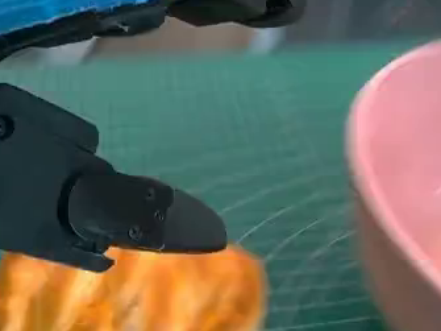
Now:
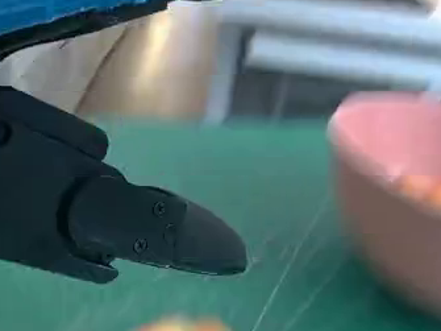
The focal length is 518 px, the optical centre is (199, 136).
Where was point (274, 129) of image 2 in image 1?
[309, 58]
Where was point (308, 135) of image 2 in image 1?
[355, 63]
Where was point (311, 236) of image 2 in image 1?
[333, 245]
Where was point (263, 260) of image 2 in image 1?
hidden
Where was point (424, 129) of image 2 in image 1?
out of view
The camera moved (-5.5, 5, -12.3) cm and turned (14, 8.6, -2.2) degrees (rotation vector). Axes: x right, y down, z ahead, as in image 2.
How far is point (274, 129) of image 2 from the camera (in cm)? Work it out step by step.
In image 1: (309, 58)
Lens distortion: small
Corrected for the turn = (309, 58) rotated by (-14, -8.6, 2.2) degrees = (229, 188)
Shift in y = 188 - 129 = 59 px
Pixels from centre = 188 - 136 = 52 px
Depth = (focal length * move down - pixels from centre * move ahead) / shift = (518 * 5 - 52 * (-12.3)) / 59 = (2590 - (-639.6)) / 59 = 3229.6 / 59 = 54.7 cm
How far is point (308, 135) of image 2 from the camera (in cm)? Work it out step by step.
In image 1: (355, 63)
Lens distortion: small
Corrected for the turn = (355, 63) rotated by (-14, -8.6, 2.2) degrees = (273, 195)
Shift in y = 195 - 135 = 60 px
Pixels from centre = 195 - 136 = 59 px
Depth = (focal length * move down - pixels from centre * move ahead) / shift = (518 * 5 - 59 * (-12.3)) / 60 = (2590 - (-725.7)) / 60 = 3315.7 / 60 = 55.3 cm
